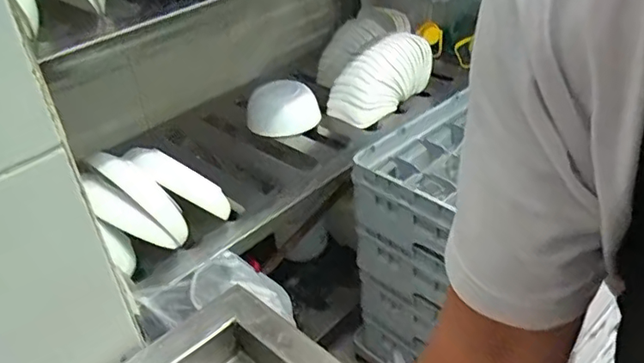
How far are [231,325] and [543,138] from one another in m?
0.42

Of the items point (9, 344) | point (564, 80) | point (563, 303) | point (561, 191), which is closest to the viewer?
point (564, 80)

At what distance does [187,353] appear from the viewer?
0.57 meters

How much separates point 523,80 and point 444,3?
1.39 meters

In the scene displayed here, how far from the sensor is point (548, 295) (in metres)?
0.32

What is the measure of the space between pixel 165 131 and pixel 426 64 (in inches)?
25.19

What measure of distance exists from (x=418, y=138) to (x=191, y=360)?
73.0 cm

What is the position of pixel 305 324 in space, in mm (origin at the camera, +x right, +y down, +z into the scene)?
(-39, 336, 1343)

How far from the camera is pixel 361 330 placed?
134.8cm

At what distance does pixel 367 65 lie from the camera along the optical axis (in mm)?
1286

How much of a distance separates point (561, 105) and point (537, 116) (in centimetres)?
1.2

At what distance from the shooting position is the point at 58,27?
2.473 ft

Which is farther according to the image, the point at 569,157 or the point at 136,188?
the point at 136,188

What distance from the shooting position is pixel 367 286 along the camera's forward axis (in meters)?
1.25

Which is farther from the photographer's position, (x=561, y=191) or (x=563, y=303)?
(x=563, y=303)

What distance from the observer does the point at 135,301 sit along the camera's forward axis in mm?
896

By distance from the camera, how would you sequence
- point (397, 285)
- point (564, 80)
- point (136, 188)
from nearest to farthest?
point (564, 80) < point (136, 188) < point (397, 285)

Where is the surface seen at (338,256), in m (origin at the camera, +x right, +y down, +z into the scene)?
(0.043, 0.195, 1.480)

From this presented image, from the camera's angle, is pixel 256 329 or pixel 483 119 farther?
pixel 256 329

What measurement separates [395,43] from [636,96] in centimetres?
112.0

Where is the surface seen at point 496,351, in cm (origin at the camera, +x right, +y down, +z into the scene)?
(11.0, 10.6, 35.9)

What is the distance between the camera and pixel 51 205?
0.48m

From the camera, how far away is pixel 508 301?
1.061 feet
